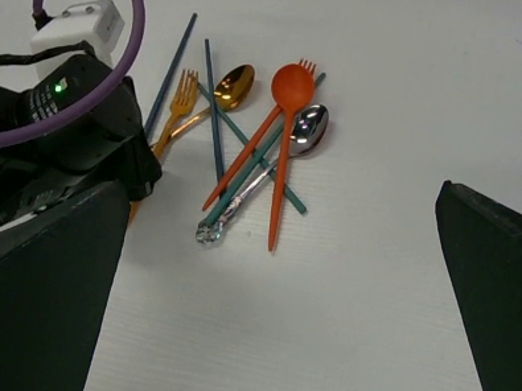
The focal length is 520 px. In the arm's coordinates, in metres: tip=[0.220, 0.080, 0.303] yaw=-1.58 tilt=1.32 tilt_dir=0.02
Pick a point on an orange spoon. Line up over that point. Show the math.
Orange spoon: at (290, 86)
Spot straight below the gripper: (332, 314)
Gap right in the picture ≈ -0.031 m
Gap up in the picture ≈ 0.205 m
Picture right, in the arm's axes = (cos(yaw), sin(yaw)) = (cos(-1.58), sin(-1.58)) = (-0.009, -1.000)
Picture up, in the arm's axes = (-sin(yaw), cos(yaw)) = (1.000, -0.009)
Move = gap right · picture right + gap up · picture up = -0.031 · (-0.009, -1.000) + 0.205 · (1.000, -0.009) = (0.205, 0.029) m
Target = tip + move = (0.220, 0.080) + (0.205, 0.029) = (0.425, 0.109) m
Length of the move = √(0.205² + 0.029²) = 0.207 m
Lined up before the move (within 0.02 m)? 0.207 ≥ 0.02, so no
